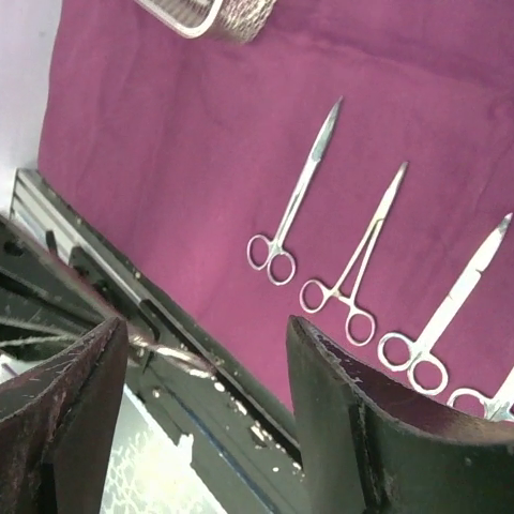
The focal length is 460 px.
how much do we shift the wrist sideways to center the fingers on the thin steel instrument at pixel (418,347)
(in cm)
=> right: 14.5 cm
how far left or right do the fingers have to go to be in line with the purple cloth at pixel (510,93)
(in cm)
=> right: 17.7 cm
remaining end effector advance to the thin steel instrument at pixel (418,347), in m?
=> 0.082 m
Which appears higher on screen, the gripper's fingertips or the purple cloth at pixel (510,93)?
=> the purple cloth at pixel (510,93)
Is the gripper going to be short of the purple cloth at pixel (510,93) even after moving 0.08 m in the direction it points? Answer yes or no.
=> yes
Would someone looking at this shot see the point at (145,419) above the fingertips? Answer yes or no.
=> no
